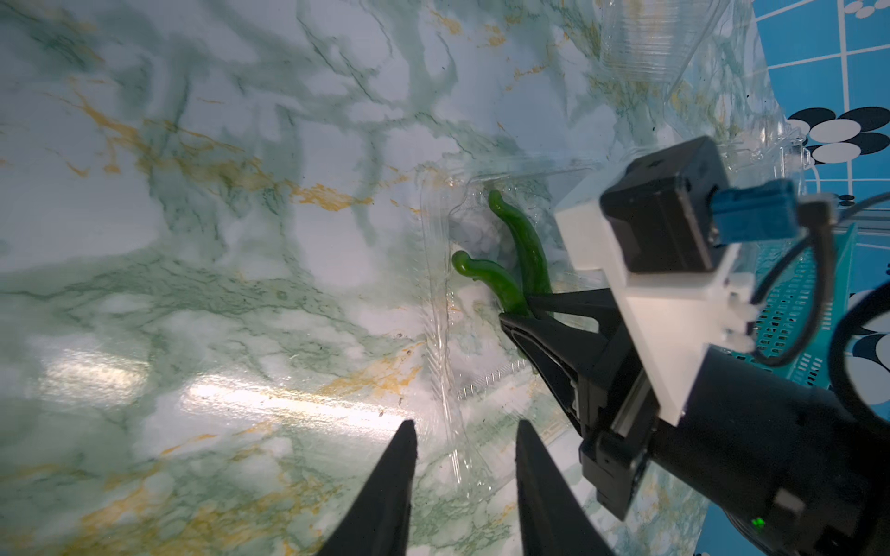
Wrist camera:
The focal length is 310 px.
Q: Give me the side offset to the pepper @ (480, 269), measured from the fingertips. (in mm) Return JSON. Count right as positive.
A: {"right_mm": 14}
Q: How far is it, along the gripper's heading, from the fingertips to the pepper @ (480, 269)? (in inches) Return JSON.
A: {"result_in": 4.5}
